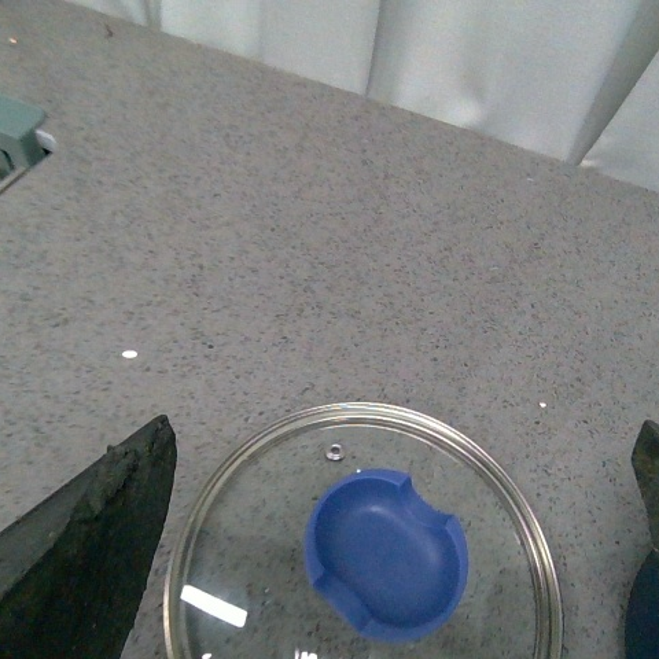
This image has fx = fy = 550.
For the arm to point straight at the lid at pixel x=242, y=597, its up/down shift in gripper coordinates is 14 cm down.
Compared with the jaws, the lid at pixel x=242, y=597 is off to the left.
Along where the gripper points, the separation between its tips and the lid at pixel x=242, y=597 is 6 cm.
